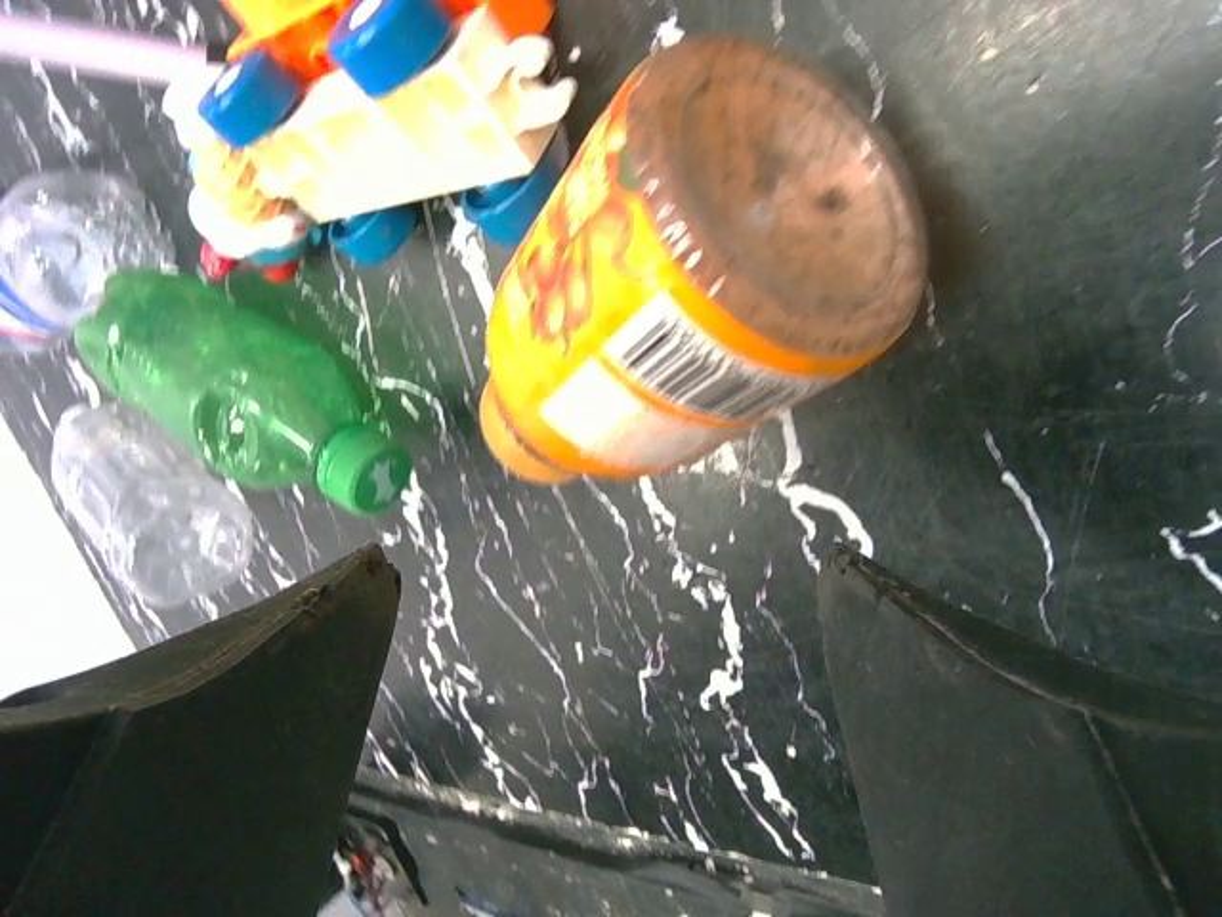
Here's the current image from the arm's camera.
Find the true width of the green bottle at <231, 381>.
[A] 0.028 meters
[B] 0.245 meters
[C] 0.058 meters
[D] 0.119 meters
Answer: [C]
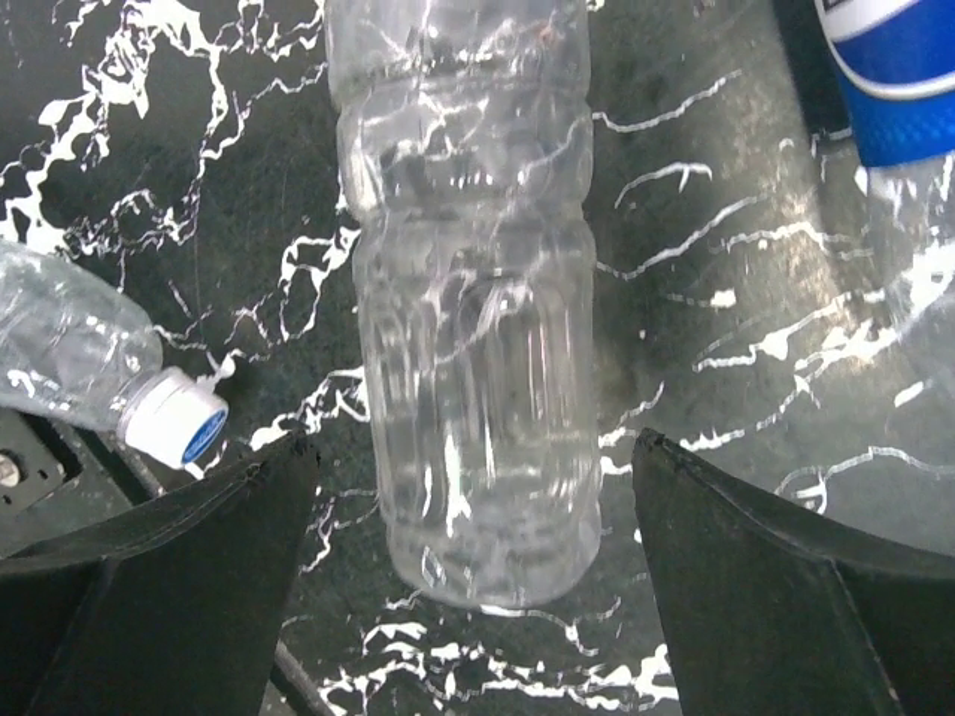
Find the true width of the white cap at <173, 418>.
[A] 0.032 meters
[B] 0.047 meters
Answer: [A]
